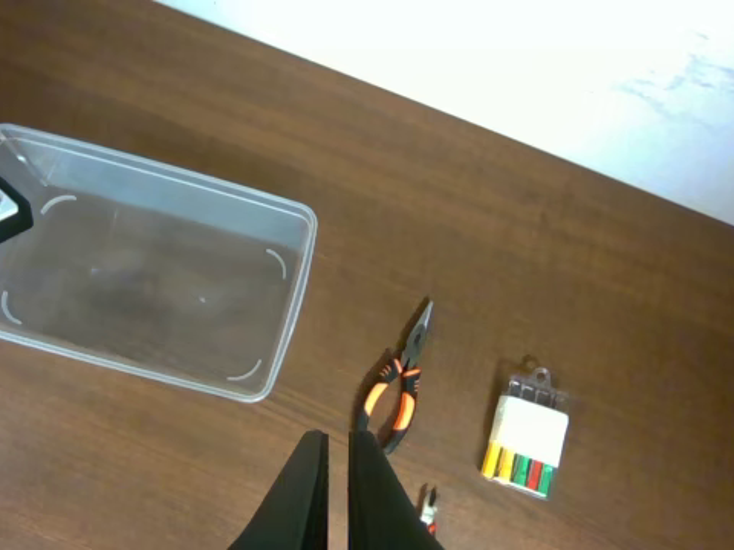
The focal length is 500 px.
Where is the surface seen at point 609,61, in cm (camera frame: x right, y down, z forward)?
(24.0, -21.2, 50.7)

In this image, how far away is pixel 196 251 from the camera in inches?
20.91

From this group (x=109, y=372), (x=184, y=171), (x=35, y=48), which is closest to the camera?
(x=184, y=171)

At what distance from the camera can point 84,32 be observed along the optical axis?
58.3 cm

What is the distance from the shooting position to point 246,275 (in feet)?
1.75

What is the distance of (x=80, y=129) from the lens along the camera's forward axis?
21.53 inches

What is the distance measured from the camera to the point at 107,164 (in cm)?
44.4

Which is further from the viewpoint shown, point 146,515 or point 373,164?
point 373,164

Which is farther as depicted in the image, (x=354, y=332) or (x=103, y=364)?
(x=354, y=332)

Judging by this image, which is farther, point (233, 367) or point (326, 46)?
point (326, 46)

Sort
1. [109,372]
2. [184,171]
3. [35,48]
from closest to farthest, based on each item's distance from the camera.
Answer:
[184,171], [109,372], [35,48]

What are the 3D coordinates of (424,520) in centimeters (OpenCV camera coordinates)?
(5.6, 24.1, 49.1)

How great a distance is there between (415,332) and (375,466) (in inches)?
18.35

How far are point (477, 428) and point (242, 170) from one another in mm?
388

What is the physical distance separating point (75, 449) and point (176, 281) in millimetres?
189

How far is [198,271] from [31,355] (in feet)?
0.60

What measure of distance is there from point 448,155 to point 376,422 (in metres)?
0.33

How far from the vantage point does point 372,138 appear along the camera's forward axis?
2.009 feet

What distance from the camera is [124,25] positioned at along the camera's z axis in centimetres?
59.7

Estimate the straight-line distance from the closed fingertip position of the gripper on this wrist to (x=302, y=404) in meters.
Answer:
0.43

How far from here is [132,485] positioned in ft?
1.50

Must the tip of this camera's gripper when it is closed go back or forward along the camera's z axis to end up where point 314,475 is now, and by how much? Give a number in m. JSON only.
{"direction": "back", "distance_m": 0.023}

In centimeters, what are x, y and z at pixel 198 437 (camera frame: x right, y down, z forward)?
(-16.7, 16.1, 47.9)

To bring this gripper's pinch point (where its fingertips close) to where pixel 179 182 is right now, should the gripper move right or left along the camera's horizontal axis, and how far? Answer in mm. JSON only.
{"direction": "left", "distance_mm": 165}

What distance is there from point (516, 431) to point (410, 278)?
193 mm

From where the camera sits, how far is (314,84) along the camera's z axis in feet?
2.03

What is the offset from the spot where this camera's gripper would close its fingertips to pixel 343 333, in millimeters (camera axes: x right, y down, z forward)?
(-19, 29, 441)
